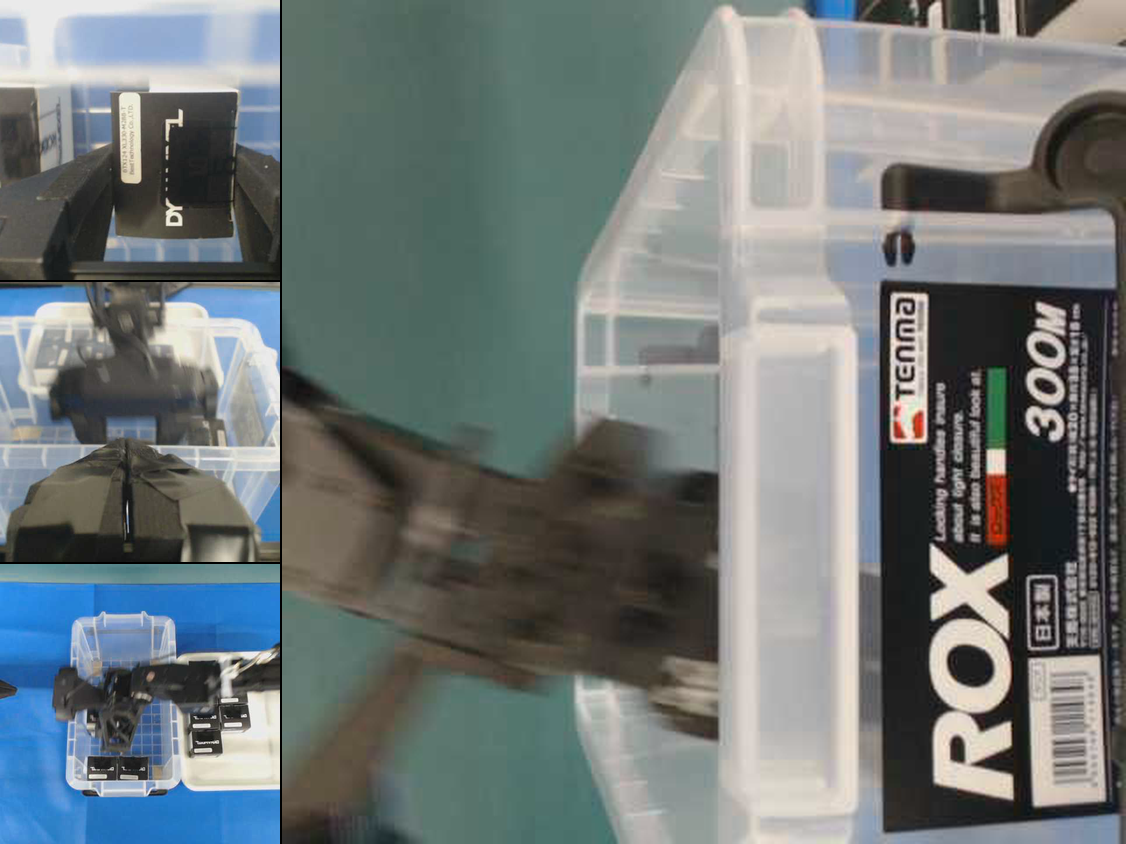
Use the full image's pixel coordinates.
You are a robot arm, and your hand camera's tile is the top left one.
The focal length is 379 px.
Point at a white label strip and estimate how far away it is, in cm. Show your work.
Pixel: (130, 137)
Opposite edges: (129, 92), (130, 183)
Apparent span = sqrt((130 - 129)^2 + (183 - 92)^2) = 91 px
Real span: about 3.4 cm
Distance = focal length * real span / apparent span = 379 * 3.4 / 91 = 14.2 cm
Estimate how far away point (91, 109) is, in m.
0.23
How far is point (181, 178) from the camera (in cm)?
14.1
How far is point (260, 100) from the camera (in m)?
0.22
